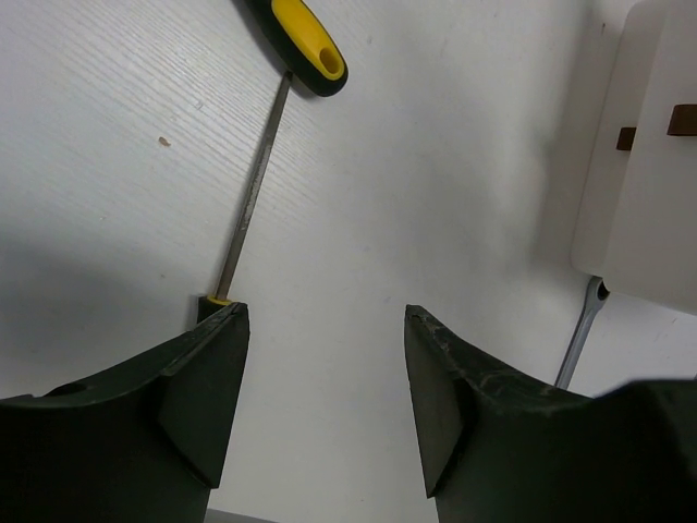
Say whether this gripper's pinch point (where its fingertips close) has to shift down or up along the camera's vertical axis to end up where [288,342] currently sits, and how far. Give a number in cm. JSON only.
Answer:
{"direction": "down", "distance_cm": 3.9}

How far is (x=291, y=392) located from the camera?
32.2cm

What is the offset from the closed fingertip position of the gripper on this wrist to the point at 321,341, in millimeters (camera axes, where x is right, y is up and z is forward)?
(-9, -41, 176)

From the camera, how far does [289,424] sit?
1.078 ft

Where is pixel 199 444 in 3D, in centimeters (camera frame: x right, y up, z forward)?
(-3.3, -4.2, 10.0)

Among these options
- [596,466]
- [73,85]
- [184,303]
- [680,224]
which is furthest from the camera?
[680,224]

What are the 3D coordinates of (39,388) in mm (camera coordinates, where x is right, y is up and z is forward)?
(-171, -70, 241)

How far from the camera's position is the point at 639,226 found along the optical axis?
330 millimetres

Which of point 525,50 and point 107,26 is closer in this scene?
point 107,26

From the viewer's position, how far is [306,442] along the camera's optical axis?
1.118ft

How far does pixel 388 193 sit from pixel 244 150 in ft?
0.372

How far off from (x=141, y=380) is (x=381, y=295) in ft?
0.894

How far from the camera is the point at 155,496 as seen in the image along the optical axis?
0.079 meters

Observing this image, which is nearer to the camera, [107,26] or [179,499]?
[179,499]

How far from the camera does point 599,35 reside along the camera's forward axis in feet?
1.293

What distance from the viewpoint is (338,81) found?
0.256m

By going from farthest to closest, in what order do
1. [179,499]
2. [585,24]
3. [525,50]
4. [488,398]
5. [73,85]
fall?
1. [585,24]
2. [525,50]
3. [73,85]
4. [179,499]
5. [488,398]

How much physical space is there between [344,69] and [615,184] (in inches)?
12.12

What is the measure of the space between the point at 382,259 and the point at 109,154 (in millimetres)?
198

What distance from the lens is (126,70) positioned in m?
0.226

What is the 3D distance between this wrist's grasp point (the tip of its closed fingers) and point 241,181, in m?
0.149

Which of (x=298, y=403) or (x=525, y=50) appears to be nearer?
(x=298, y=403)

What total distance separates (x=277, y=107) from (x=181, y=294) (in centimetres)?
13.2

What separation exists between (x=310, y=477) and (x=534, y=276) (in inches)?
11.25

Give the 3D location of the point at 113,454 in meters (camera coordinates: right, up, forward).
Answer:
(-0.034, -0.029, 0.064)

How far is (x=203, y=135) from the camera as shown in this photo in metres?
0.251

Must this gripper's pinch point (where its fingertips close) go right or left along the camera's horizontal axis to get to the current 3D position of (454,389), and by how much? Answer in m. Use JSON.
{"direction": "right", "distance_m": 0.027}
